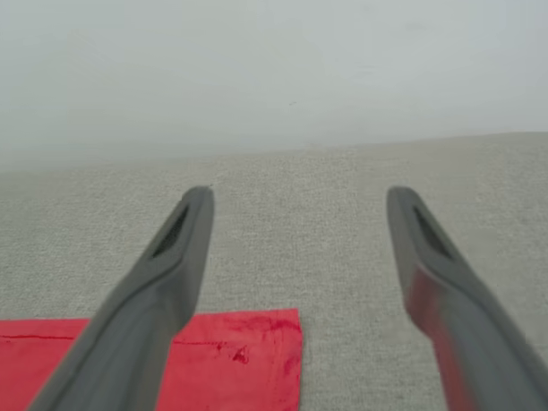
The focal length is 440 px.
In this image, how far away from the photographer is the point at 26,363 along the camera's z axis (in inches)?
10.60

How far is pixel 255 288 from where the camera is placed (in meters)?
0.293

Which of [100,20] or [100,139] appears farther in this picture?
[100,139]

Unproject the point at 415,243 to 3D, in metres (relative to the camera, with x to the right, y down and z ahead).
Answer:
(0.028, 0.007, 0.086)

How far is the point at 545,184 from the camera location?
1.149 feet

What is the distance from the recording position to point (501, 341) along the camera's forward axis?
69 millimetres

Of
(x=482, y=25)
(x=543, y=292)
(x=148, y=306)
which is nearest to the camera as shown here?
(x=148, y=306)

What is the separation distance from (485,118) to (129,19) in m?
0.489

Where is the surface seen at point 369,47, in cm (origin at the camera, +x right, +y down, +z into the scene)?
(12.1, -20.1, 53.6)

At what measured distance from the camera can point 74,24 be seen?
21.48 inches

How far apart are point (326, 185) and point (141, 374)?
321mm

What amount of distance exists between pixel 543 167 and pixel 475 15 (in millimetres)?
238

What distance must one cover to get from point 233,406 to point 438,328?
0.181m

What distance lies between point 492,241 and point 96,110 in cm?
53.7

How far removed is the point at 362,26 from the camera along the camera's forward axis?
20.53 inches

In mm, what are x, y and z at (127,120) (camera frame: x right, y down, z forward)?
(-208, -123, 623)

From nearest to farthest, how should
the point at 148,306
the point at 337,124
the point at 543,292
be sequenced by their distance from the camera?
1. the point at 148,306
2. the point at 543,292
3. the point at 337,124

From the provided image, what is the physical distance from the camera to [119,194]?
0.417 metres

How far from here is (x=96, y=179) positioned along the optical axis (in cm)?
45.4

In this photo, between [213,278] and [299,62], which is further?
[299,62]

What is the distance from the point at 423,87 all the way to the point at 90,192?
424 mm

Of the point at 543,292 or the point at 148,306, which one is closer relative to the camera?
the point at 148,306

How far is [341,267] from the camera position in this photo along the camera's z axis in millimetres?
299
